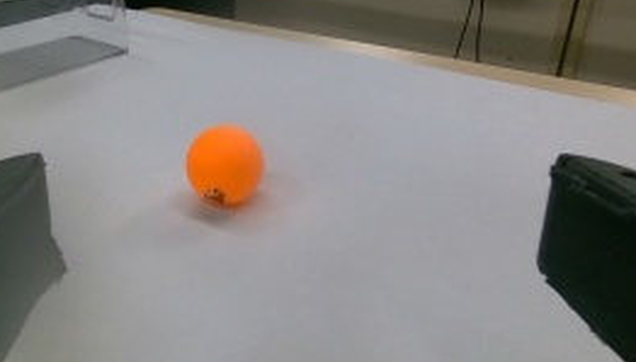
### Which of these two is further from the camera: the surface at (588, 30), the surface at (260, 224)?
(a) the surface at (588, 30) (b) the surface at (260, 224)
a

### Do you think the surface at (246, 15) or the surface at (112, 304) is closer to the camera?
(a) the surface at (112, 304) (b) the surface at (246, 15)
a

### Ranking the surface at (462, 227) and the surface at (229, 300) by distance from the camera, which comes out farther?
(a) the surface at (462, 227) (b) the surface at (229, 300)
a

